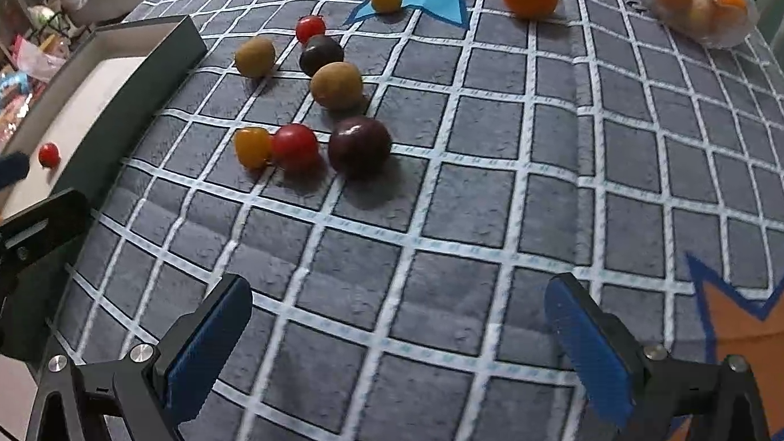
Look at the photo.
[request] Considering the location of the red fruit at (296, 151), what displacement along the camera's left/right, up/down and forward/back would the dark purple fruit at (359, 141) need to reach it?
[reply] 2.9 cm left, 0.4 cm down, 0.6 cm forward
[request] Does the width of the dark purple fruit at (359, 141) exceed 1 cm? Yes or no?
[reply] Yes
